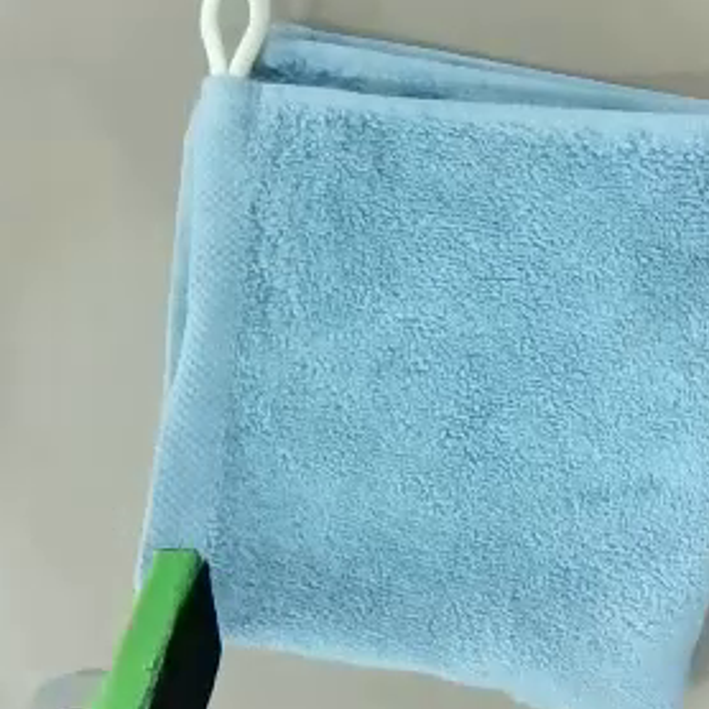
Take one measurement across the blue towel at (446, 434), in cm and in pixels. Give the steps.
True size ≈ 17.8 cm
Endpoints: (404, 669), (513, 67)
Size in pixels = √((513 − 404)² + (669 − 67)²) = 612 px
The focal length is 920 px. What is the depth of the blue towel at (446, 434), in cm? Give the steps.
Distance = focal length × true size / size in pixels = 920 × 17.8 / 612 = 26.8 cm
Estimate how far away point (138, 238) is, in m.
0.314
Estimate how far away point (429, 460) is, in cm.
26.3
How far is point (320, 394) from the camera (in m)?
0.270
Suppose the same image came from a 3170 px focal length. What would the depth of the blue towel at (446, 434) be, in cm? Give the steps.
Distance = focal length × true size / size in pixels = 3170 × 17.8 / 612 = 92.2 cm
